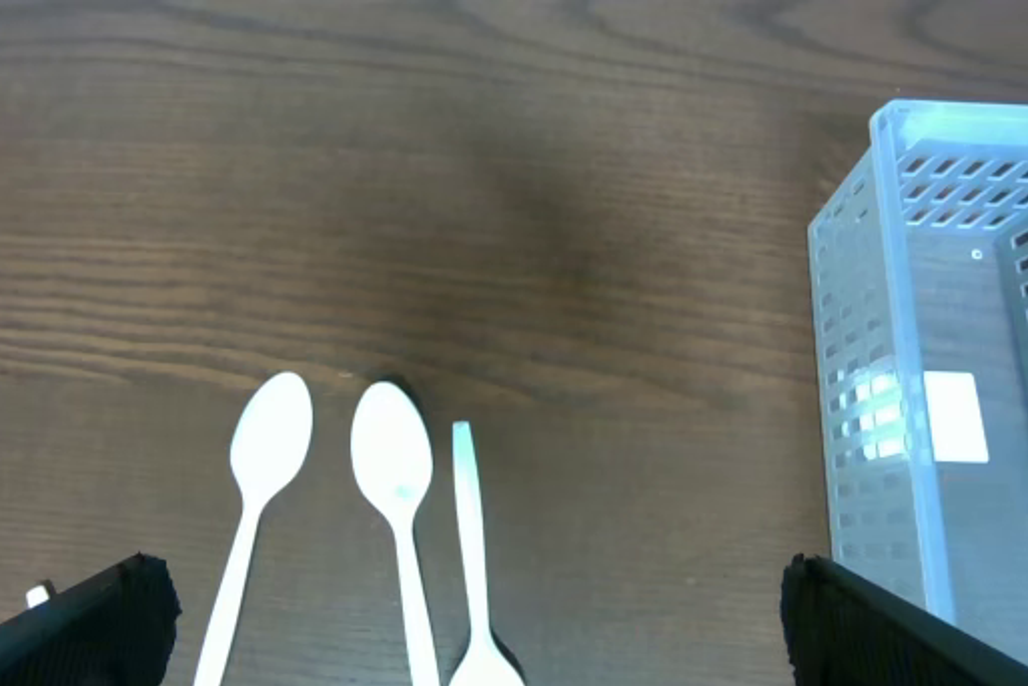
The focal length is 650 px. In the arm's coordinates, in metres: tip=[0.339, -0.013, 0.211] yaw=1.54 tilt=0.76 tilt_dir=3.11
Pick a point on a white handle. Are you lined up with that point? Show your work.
White handle: at (219, 634)
Going straight down, the gripper lands at: (466, 577)
Gap right in the image: about -0.113 m
Gap up in the image: about -0.027 m
Image right, in the arm's axes = (cos(yaw), sin(yaw)) = (cos(1.54), sin(1.54)) = (0.031, 1.000)
Image up, in the arm's axes = (-sin(yaw), cos(yaw)) = (-1.000, 0.031)
Move = gap right * image right + gap up * image up = -0.113 * (0.031, 1.000) + (-0.027) * (-1.000, 0.031) = (0.023, -0.114) m
Target = tip + move = (0.339, -0.013) + (0.023, -0.114) = (0.362, -0.127) m
Length of the move = sqrt(0.023^2 + (-0.114)^2) = 0.116 m
Lined up (within 0.02 m)? 0.116 >= 0.02, so no
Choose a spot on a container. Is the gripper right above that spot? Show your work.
Container: at (958, 229)
Going straight down, the gripper lands at: (466, 577)
Gap right in the image: about 0.262 m
Gap up in the image: about 0.179 m
Image right, in the arm's axes = (cos(yaw), sin(yaw)) = (cos(1.54), sin(1.54)) = (0.031, 1.000)
Image up, in the arm's axes = (-sin(yaw), cos(yaw)) = (-1.000, 0.031)
Move = gap right * image right + gap up * image up = 0.262 * (0.031, 1.000) + 0.179 * (-1.000, 0.031) = (-0.171, 0.268) m
Target = tip + move = (0.339, -0.013) + (-0.171, 0.268) = (0.168, 0.255) m
Length of the move = sqrt((-0.171)^2 + 0.268^2) = 0.318 m
Lined up (within 0.02 m)? 0.318 >= 0.02, so no
